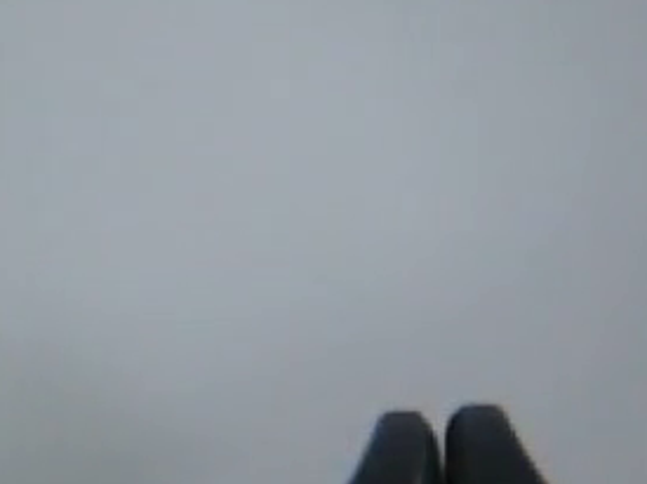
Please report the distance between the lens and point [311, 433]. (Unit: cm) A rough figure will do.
65cm
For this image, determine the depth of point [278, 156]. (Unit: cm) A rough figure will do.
61cm
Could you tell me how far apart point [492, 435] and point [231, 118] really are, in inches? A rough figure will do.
20in
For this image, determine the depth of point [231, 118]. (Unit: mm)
601mm
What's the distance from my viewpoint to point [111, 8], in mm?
589mm
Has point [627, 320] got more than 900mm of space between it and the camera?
no
